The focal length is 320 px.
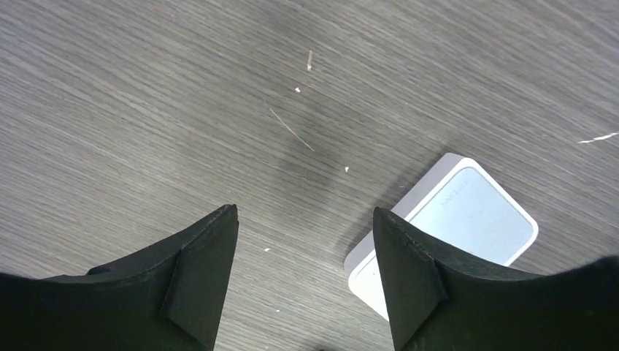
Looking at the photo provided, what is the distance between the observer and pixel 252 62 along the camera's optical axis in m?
0.18

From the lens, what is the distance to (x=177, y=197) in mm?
196

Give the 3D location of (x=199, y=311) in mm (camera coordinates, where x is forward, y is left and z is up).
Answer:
(100, 35, -43)

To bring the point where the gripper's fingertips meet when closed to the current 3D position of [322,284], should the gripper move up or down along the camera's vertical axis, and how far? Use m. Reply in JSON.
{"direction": "down", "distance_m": 0.054}

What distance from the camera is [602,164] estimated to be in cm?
19.9

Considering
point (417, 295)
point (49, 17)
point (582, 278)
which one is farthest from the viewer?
point (49, 17)

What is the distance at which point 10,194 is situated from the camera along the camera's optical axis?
0.631 feet

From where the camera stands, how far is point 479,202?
17.8 cm

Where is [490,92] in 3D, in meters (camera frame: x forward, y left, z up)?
(0.188, -0.109, 0.051)

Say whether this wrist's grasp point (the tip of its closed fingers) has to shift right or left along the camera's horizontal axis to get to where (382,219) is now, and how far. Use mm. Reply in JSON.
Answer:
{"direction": "right", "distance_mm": 33}

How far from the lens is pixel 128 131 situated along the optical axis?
0.611ft

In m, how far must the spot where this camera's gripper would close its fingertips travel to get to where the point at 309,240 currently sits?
0.06

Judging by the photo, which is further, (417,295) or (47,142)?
(47,142)

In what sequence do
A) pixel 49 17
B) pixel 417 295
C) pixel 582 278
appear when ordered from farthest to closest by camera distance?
pixel 49 17, pixel 417 295, pixel 582 278

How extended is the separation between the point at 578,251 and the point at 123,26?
319mm

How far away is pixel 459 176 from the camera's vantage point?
0.17 meters

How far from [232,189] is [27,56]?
13.6cm

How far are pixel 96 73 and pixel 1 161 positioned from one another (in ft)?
0.27

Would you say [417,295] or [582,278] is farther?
[417,295]

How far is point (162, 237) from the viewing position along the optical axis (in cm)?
20.1

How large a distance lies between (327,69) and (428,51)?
5.9 centimetres

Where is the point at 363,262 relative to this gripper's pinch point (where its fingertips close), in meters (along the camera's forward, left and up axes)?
(0.036, -0.034, -0.032)

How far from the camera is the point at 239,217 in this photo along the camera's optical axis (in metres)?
0.20

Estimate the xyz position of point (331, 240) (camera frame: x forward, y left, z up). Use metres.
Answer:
(0.205, -0.014, -0.041)

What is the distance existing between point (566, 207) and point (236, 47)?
9.09 inches

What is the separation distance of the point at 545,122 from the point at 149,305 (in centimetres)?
22.8

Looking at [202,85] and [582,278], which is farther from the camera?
[202,85]
